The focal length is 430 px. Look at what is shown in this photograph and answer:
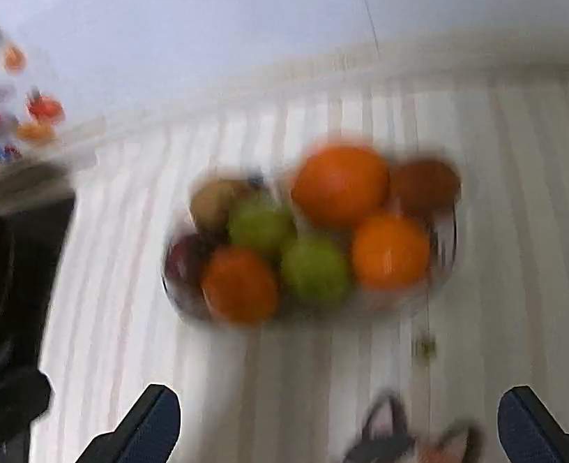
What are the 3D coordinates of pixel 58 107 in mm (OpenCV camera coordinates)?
(-317, -176, 527)

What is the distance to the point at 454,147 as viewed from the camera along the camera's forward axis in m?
0.394

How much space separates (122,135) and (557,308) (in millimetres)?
557

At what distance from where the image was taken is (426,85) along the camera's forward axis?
0.441m

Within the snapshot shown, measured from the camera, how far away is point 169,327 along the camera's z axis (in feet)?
1.366

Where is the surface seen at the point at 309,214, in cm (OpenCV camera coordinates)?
(2.0, -1.4, 35.0)

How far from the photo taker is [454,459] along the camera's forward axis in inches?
10.61

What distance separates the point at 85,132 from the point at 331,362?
1.567ft

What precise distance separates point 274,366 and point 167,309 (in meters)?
0.137

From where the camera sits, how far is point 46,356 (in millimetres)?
468

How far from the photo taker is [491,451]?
262 mm

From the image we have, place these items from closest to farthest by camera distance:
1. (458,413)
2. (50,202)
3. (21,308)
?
(458,413) < (21,308) < (50,202)

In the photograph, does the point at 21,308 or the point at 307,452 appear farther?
the point at 21,308

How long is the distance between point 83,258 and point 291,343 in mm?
314

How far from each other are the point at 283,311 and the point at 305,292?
0.182 ft

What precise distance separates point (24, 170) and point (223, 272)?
52.7 centimetres

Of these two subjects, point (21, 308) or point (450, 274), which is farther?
point (21, 308)

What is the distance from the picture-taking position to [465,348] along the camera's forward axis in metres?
0.306

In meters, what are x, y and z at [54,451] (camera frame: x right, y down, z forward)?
(-0.276, 0.243, 0.402)

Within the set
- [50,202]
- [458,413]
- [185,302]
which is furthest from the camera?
[50,202]

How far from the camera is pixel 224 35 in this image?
0.428 metres

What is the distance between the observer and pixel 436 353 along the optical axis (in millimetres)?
313

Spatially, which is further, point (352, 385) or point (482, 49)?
point (482, 49)
